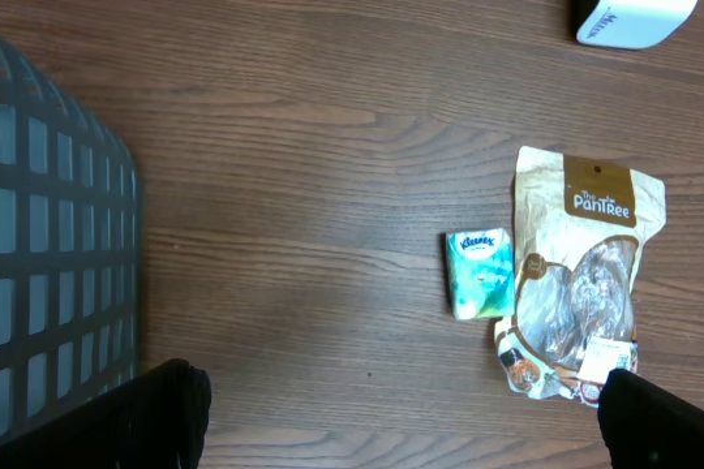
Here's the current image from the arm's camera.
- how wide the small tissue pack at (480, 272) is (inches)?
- I'd estimate 2.2 in.
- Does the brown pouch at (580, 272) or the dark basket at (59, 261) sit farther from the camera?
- The farther one is the brown pouch.
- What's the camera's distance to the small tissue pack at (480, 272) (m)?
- Roughly 0.361 m.
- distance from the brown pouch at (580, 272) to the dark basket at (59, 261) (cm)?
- About 37.3 cm apart.
